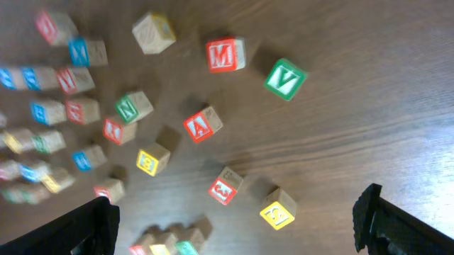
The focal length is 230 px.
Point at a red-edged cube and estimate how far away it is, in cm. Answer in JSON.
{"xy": [225, 53], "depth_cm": 23.0}
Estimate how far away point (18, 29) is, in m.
0.36
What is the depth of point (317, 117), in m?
0.25
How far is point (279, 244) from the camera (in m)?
0.32
